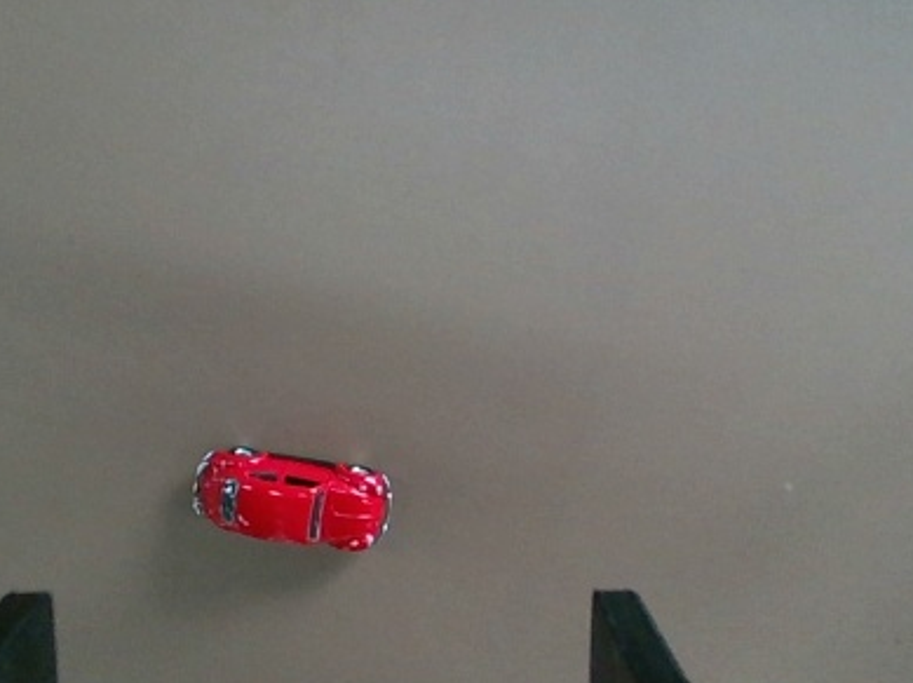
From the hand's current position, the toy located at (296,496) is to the left.
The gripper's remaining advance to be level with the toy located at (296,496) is 33 cm.
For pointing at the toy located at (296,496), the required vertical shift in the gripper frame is down.
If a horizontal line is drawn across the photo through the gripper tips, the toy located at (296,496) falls above it.
